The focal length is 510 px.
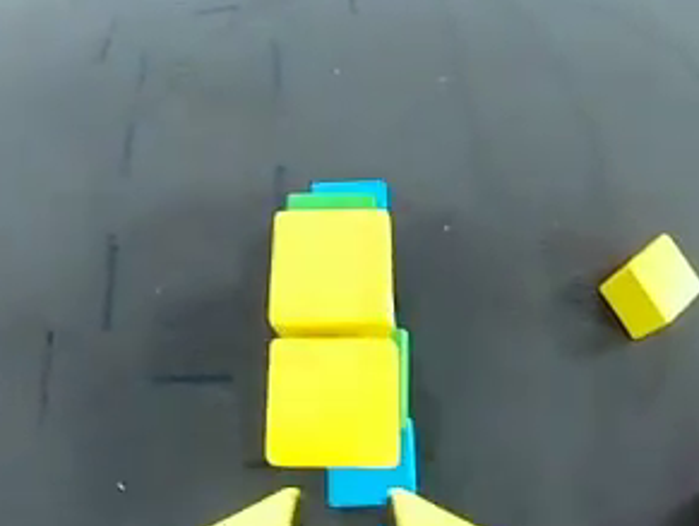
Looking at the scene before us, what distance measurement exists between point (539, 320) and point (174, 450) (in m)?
0.167

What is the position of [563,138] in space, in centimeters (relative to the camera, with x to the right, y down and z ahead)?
(11.4, -6.8, 24.8)

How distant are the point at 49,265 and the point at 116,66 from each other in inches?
5.38

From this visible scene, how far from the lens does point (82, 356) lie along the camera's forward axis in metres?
0.209

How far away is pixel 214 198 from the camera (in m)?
0.238

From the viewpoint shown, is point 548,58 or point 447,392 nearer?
point 447,392

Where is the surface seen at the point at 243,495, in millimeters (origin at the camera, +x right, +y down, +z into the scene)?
(-43, 93, 185)

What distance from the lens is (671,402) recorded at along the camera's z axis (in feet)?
0.634

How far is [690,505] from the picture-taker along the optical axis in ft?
0.569

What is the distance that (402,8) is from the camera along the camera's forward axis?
0.289m

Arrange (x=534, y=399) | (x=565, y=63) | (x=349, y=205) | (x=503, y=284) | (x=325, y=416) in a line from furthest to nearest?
1. (x=565, y=63)
2. (x=503, y=284)
3. (x=534, y=399)
4. (x=349, y=205)
5. (x=325, y=416)

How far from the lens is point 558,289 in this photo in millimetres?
216

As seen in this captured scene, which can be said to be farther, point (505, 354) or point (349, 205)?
point (505, 354)

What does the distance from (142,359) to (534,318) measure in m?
0.174

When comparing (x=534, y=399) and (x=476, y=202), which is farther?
(x=476, y=202)

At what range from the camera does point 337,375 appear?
0.116 meters

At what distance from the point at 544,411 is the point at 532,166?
0.120 metres

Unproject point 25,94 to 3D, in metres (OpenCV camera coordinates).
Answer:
(-0.217, -0.118, 0.278)

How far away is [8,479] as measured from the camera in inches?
7.29

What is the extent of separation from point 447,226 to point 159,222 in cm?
13.7

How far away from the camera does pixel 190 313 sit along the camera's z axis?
21.6 cm

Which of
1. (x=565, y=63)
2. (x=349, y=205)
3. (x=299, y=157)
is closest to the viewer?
(x=349, y=205)

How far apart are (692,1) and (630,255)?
0.910 feet
